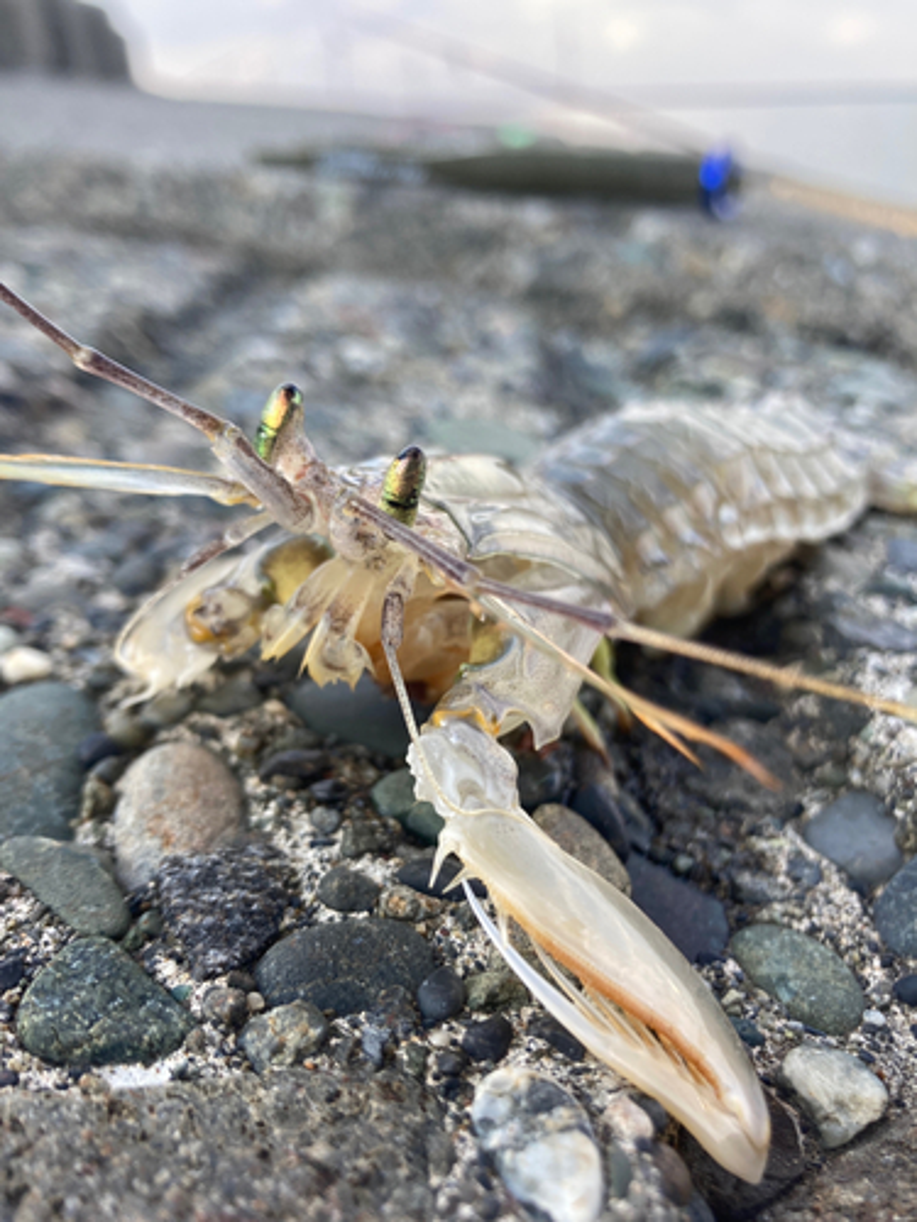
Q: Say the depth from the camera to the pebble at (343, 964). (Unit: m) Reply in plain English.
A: The z-distance from the camera to the pebble at (343, 964) is 0.125 m.
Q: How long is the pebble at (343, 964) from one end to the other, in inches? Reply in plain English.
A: Based on the photo, the length of the pebble at (343, 964) is estimated at 0.7 in.
